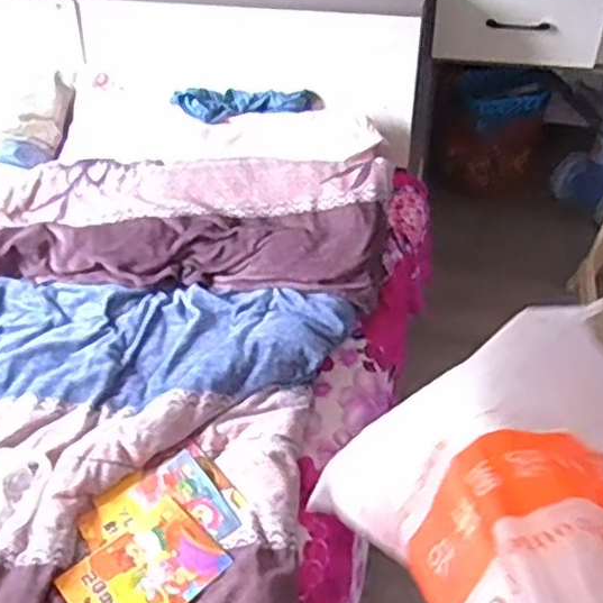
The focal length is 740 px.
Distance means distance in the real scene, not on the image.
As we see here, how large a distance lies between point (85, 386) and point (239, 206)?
1.409ft

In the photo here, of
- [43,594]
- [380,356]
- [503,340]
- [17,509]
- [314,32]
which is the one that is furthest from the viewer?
[314,32]

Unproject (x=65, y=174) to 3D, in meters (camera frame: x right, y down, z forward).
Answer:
(-0.457, -0.246, 1.436)

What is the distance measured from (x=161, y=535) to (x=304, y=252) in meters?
0.55

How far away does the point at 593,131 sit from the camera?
6.785ft

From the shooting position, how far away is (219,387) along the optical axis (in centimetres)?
113.5

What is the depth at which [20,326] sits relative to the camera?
1.31 m

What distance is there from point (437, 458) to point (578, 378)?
0.19 m

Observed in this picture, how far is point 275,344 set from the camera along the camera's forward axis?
3.842ft

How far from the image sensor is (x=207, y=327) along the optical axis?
4.206ft

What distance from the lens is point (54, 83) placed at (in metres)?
1.66

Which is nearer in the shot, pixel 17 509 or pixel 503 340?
pixel 503 340

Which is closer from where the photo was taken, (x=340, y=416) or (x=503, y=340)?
(x=503, y=340)

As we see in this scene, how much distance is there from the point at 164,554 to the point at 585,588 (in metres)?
0.70

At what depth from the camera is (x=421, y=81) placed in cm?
159.6

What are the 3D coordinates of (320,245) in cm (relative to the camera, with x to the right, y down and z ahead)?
(3.4, -9.9, 131.2)

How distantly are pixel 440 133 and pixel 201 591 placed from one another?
4.820 ft

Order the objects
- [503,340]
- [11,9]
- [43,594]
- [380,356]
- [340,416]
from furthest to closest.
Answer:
[11,9] > [380,356] > [340,416] > [43,594] > [503,340]

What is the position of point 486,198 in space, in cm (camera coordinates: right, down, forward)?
(54.0, -30.0, 217.4)

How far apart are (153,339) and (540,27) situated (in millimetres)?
1030

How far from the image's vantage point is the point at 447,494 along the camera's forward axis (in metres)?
0.51

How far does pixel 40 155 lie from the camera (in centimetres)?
161.7

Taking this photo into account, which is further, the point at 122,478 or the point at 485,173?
the point at 485,173
